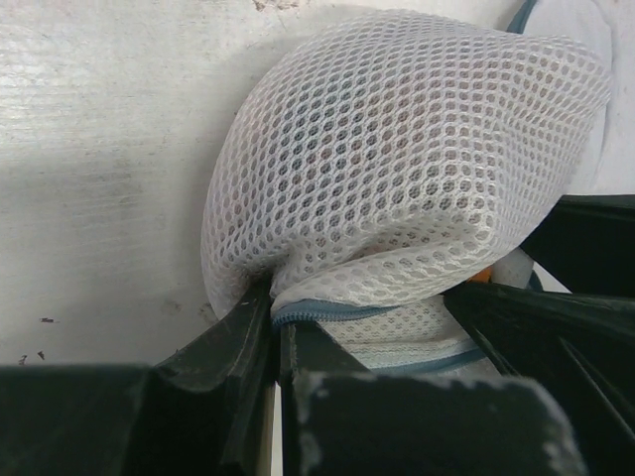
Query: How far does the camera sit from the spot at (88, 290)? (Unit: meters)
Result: 0.137
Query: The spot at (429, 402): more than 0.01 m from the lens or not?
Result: Yes.
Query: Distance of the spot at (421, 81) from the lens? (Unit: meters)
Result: 0.113
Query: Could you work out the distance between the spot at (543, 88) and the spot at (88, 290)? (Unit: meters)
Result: 0.146
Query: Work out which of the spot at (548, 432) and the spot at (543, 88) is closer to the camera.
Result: spot at (548, 432)
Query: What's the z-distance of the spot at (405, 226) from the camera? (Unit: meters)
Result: 0.108
